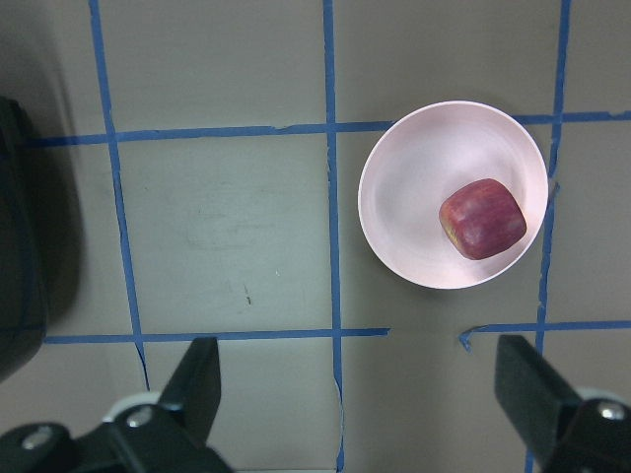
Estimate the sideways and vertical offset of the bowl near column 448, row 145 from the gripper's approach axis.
Aligning the claw with the bowl near column 448, row 145 in gripper coordinates takes 11.0 centimeters to the right and 6.3 centimeters up.
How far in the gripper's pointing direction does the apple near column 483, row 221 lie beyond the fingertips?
Ignoring sideways offset, the apple near column 483, row 221 is ahead of the fingertips along the approach axis by 27.5 centimeters.
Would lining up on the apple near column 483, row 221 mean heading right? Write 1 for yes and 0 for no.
1
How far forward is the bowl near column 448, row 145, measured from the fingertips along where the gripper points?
The forward offset of the bowl near column 448, row 145 from the gripper's fingertips along the approach axis is 34.4 centimeters.
